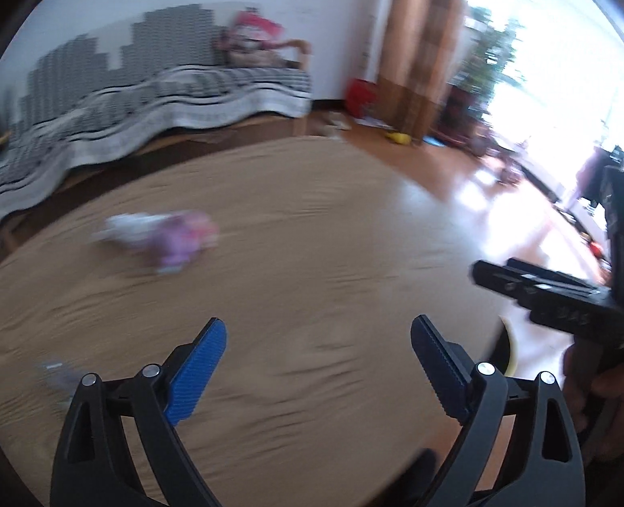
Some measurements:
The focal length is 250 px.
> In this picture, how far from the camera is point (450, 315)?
25.8 cm, roughly.
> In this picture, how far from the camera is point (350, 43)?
153.2 cm, roughly.
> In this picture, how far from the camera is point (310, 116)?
176.1 cm, roughly.
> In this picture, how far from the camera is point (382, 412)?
18.4 cm, roughly.
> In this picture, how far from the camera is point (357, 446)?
16.1 cm, roughly.
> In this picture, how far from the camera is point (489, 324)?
25.5 cm, roughly.
